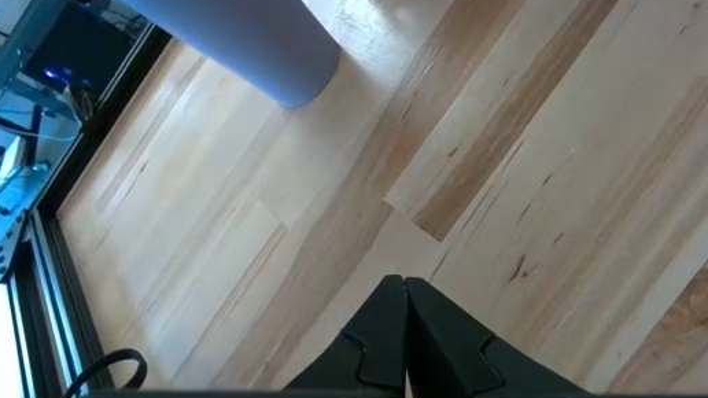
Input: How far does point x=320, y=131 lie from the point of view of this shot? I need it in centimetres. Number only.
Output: 28.7
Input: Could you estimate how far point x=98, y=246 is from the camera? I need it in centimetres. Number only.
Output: 40.2
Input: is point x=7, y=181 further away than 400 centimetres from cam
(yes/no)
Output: No
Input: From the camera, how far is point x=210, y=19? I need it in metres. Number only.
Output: 0.238
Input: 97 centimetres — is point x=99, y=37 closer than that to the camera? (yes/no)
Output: No
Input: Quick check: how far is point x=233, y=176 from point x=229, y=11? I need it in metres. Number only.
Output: 0.120
